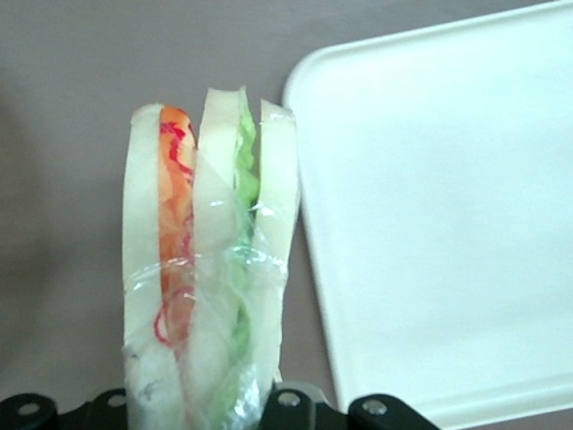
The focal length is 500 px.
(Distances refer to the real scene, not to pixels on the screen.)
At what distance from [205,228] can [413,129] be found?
23.0cm

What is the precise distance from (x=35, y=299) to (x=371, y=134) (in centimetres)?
24.5

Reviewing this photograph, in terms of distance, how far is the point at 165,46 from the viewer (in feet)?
0.985

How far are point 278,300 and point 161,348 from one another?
0.030m

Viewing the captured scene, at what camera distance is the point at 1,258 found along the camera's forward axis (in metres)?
0.316

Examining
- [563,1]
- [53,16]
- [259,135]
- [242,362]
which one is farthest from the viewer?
[563,1]

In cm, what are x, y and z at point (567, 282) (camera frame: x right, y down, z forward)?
(18.8, 4.5, 34.8)

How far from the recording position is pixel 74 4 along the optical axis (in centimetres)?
29.1

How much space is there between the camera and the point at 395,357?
0.348m

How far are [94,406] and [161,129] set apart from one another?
2.74 inches

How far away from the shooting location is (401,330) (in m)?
0.345

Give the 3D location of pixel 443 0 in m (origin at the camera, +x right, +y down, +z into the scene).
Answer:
(0.096, -0.131, 0.307)

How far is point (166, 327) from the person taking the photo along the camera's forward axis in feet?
0.363

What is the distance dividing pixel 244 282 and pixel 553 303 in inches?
11.91

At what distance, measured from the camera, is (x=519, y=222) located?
337 mm

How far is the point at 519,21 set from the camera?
31.1cm

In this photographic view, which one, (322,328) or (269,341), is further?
(322,328)

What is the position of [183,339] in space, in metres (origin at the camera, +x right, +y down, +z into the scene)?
(-0.023, 0.027, 0.110)

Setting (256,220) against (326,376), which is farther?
(326,376)

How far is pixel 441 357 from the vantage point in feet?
1.153

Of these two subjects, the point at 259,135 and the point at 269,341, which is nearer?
the point at 269,341

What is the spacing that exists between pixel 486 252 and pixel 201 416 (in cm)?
28.1

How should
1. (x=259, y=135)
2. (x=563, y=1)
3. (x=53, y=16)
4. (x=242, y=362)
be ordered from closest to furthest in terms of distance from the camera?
1. (x=242, y=362)
2. (x=259, y=135)
3. (x=53, y=16)
4. (x=563, y=1)
